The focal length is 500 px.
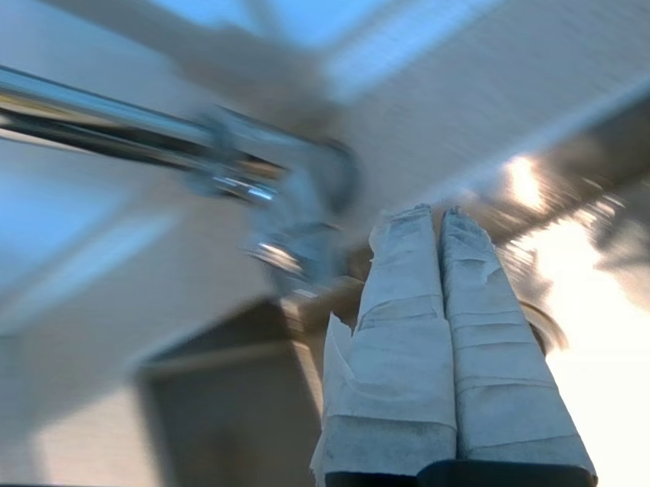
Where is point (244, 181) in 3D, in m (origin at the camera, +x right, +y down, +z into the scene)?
(-0.043, -0.034, 0.278)

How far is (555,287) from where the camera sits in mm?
474

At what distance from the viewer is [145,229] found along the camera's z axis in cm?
44.0

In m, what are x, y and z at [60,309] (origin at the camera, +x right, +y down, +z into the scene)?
(-0.260, 0.066, 0.521)

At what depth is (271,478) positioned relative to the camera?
0.516 m

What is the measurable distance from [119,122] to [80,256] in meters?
0.268

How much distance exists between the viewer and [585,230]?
457mm

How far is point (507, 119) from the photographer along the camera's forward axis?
0.939ft

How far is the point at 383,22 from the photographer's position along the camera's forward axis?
30.6 cm

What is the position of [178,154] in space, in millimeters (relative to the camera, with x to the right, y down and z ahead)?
(-72, -44, 255)

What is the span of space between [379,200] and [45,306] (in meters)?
0.377

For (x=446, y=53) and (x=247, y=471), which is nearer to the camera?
(x=446, y=53)

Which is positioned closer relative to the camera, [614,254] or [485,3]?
[485,3]

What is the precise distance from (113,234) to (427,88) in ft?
0.963

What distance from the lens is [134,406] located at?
458 mm

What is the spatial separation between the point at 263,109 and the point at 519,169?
17.9 cm

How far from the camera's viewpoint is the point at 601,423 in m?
0.442

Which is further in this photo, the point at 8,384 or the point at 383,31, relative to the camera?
the point at 8,384

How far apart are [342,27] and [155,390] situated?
0.357 metres

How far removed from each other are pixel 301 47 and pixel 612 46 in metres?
0.185

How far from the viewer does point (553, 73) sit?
27.5 centimetres
